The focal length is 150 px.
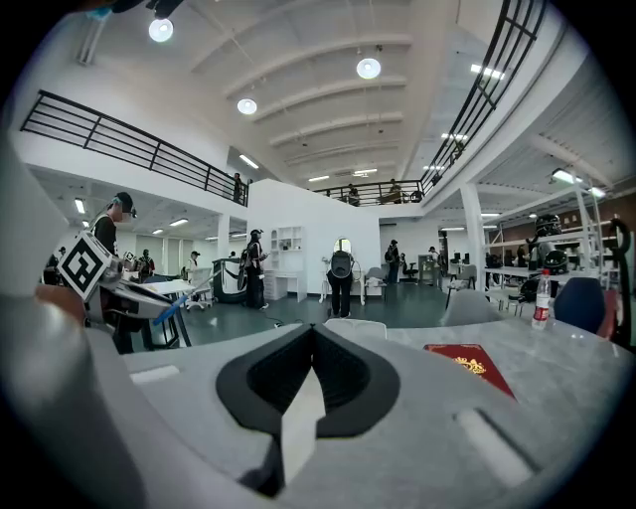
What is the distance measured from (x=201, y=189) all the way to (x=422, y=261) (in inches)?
290.59

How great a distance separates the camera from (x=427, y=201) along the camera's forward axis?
368.3 cm

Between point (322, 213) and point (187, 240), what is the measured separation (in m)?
6.742

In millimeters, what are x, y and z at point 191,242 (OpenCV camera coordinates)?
(-6005, -460, 6150)

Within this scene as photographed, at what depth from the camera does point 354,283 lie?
333.4 centimetres

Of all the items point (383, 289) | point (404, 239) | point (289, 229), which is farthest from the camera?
point (404, 239)

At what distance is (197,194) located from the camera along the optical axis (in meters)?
3.126

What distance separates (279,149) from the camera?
19.955ft

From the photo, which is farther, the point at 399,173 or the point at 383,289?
the point at 399,173

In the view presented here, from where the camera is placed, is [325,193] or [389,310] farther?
[325,193]

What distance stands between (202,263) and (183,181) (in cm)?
487.2

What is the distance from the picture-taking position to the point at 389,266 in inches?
197.61

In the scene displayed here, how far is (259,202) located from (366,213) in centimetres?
316.7

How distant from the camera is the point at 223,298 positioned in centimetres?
317.5

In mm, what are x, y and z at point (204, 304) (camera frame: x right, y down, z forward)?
(-2395, 1158, 2750)

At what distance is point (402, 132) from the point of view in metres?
4.475

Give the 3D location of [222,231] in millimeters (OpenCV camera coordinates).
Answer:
(-2634, -581, 3892)

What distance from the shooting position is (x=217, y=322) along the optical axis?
2.137 metres

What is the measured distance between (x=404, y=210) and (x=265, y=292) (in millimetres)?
4888

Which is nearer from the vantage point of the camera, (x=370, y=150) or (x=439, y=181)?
(x=439, y=181)

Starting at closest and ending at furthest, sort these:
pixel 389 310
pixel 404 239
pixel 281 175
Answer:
pixel 389 310 → pixel 404 239 → pixel 281 175

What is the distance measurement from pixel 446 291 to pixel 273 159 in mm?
8199

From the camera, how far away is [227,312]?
8.625ft
